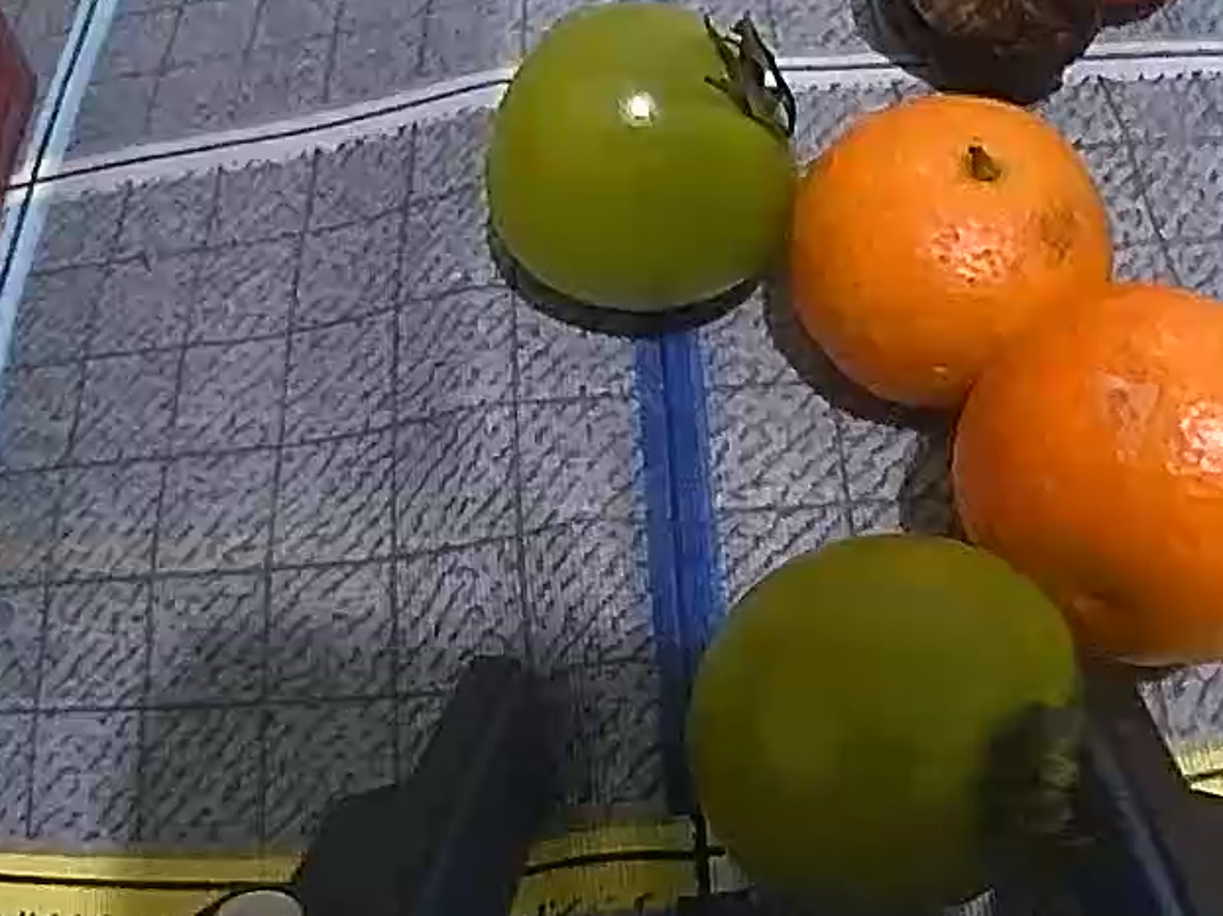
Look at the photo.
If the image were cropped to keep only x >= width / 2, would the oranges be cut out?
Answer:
no
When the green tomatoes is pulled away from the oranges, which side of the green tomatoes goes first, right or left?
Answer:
left
